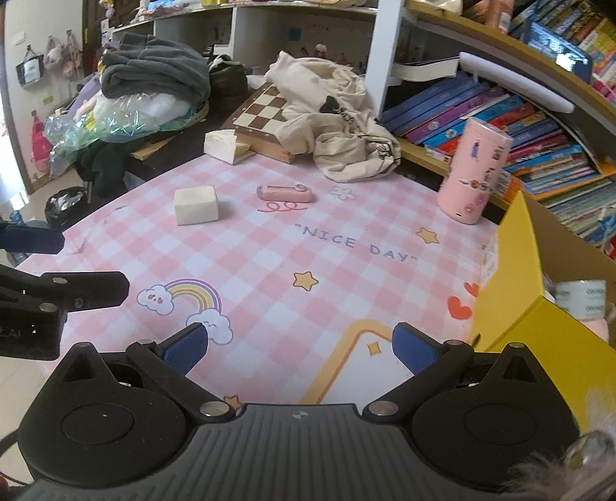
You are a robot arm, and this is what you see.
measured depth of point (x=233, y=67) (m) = 0.459
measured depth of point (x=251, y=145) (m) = 0.474
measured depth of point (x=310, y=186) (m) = 0.425
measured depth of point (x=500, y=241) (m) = 0.296
